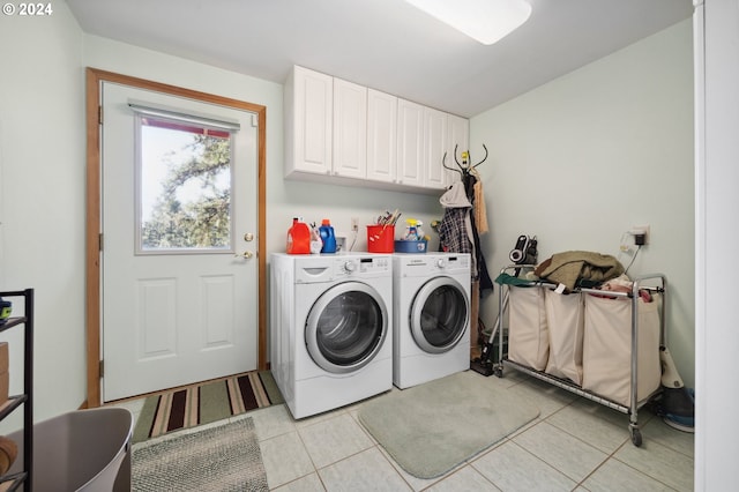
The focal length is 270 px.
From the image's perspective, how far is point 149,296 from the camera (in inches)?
72.8

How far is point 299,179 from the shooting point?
231 centimetres

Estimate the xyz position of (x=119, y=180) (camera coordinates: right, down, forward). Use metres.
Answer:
(-1.61, -0.42, 1.77)

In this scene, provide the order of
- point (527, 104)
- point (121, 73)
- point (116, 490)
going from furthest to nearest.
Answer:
point (527, 104)
point (121, 73)
point (116, 490)

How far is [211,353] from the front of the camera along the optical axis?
203 cm

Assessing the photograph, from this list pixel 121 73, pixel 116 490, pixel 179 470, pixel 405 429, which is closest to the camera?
pixel 116 490

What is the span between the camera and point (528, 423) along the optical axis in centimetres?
157

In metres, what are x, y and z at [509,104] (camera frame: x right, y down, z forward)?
(1.29, -1.30, 2.53)

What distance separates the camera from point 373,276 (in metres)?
1.80

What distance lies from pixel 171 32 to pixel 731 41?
242cm

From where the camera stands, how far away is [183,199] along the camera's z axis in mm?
1961

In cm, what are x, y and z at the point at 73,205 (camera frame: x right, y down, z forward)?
(-168, -23, 156)

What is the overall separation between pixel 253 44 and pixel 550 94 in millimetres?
2277

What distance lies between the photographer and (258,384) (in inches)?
78.4

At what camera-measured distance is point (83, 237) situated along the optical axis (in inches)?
65.7

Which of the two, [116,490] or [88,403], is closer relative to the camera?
[116,490]

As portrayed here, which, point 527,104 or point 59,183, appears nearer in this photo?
point 59,183

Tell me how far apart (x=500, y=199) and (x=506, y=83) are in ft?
3.16

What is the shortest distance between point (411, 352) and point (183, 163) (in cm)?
211

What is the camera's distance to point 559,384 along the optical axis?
171 cm

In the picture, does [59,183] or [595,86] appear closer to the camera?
[59,183]

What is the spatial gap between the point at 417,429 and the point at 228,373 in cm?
145

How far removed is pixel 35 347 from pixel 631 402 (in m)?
2.90
